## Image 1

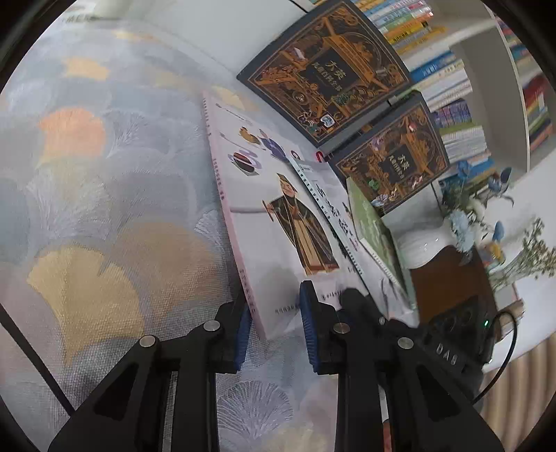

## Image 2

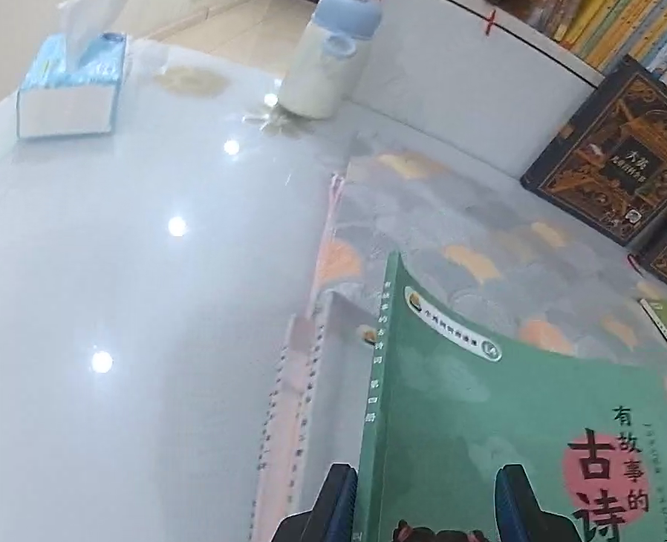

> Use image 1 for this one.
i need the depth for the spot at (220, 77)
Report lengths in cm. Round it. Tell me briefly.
Looks like 25 cm.
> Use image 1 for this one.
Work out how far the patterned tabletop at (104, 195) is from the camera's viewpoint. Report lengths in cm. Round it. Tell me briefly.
About 8 cm from the camera.
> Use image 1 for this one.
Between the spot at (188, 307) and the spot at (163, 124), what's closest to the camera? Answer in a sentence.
The nearer one is the spot at (188, 307).
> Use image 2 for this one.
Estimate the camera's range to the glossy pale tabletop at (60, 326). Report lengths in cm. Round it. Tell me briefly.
22 cm or so.
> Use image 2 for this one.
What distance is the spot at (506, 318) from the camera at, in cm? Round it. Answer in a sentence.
The depth is 34 cm.
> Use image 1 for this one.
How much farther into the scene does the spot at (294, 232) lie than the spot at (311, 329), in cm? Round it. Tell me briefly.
Estimated 8 cm.
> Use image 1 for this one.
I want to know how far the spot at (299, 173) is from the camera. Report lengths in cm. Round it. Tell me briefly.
Close to 24 cm.
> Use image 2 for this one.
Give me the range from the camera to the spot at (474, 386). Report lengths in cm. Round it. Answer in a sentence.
The camera is 17 cm from the spot at (474, 386).
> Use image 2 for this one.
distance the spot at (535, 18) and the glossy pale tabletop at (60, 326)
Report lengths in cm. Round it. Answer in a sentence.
It comes to 59 cm.
